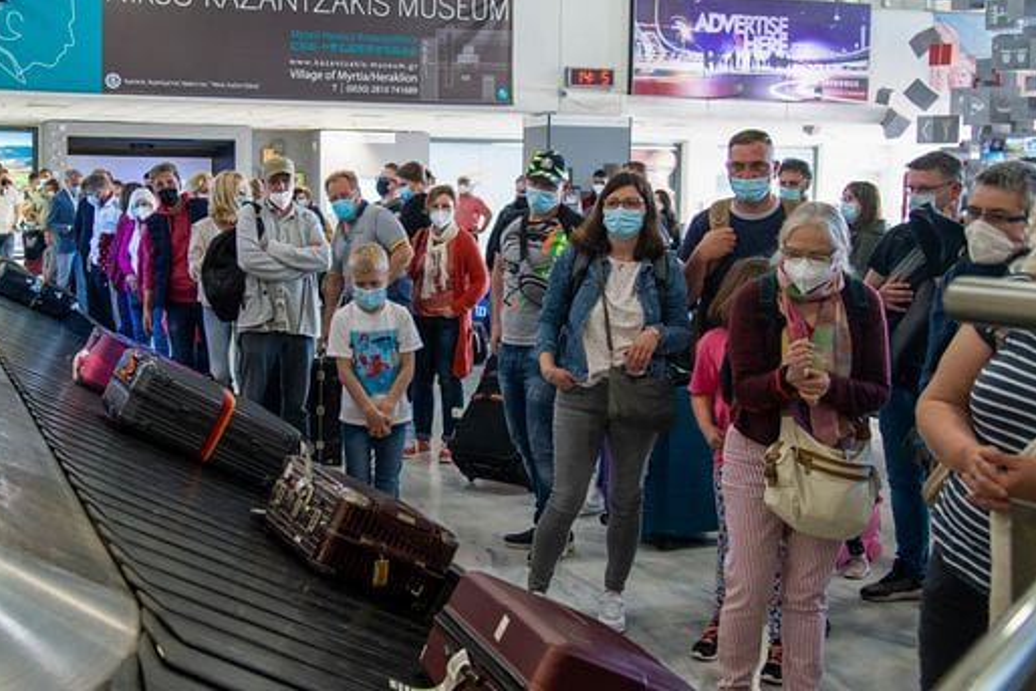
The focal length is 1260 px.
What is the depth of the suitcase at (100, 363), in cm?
591.8
